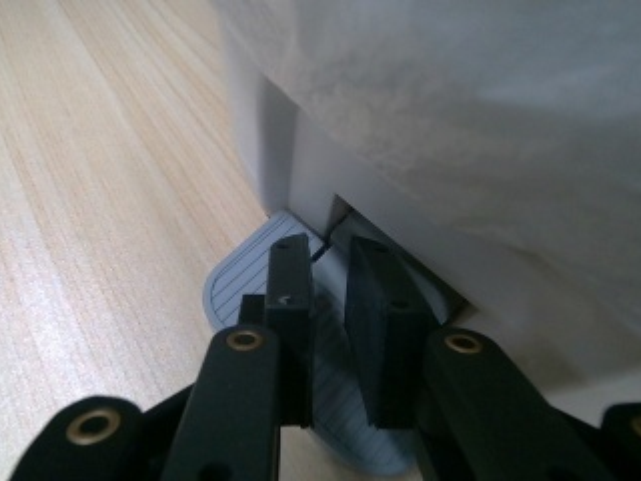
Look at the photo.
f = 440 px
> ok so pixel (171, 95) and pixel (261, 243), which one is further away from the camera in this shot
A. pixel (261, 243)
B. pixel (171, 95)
B
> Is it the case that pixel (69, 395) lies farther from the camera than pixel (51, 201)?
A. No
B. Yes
A
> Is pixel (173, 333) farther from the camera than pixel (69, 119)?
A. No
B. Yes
A
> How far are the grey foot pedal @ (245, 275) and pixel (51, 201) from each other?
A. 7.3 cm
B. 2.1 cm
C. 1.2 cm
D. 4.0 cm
A
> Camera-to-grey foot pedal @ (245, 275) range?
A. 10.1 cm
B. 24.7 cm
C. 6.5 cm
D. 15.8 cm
A
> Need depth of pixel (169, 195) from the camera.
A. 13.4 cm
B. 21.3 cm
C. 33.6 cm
A
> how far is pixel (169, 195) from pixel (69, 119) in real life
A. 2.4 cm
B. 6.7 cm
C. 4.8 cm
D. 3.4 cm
C
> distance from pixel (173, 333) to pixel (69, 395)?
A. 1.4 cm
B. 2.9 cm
B
